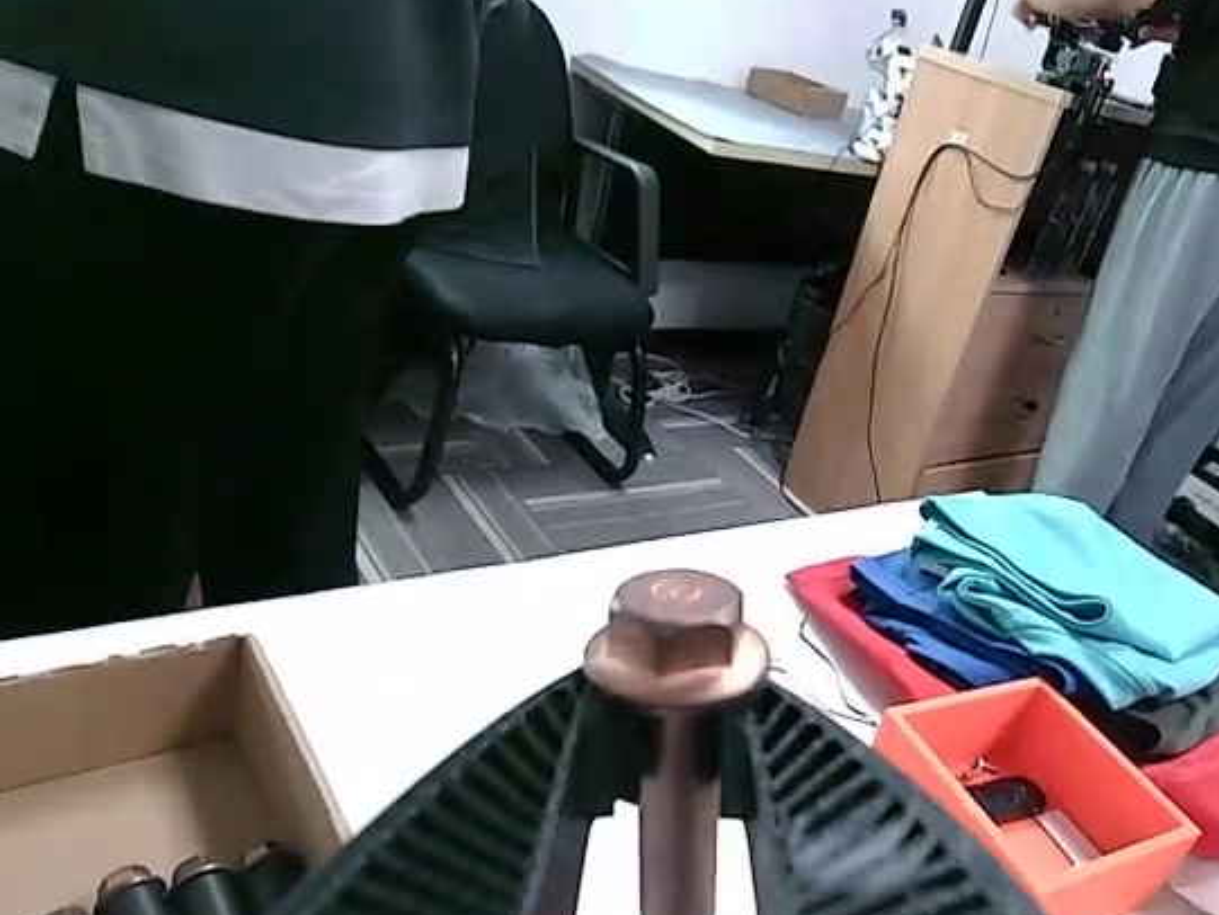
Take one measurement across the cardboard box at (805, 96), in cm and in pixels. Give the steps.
Actual span ≈ 22.2 cm
Edges: (748, 75), (841, 110)
Span in the image = sqrt((841 - 748)^2 + (110 - 75)^2) = 99 px
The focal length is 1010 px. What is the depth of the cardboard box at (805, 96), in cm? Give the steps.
Distance = focal length * actual span / span in the image = 1010 * 22.2 / 99 = 226.5 cm
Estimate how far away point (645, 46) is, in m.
2.127
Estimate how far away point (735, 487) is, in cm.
197.7
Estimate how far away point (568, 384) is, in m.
2.102
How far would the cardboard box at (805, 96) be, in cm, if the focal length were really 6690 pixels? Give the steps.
Distance = focal length * actual span / span in the image = 6690 * 22.2 / 99 = 1500.2 cm
